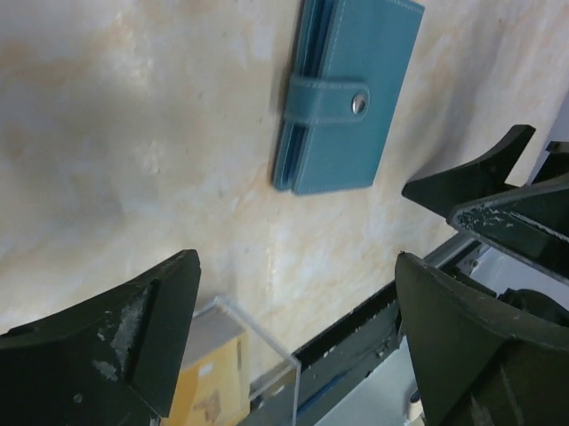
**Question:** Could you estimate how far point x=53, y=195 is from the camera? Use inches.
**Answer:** 5.5

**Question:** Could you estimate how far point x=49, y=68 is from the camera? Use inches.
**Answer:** 4.7

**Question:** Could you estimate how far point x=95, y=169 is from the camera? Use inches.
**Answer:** 5.7

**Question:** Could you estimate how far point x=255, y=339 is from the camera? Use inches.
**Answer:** 10.8

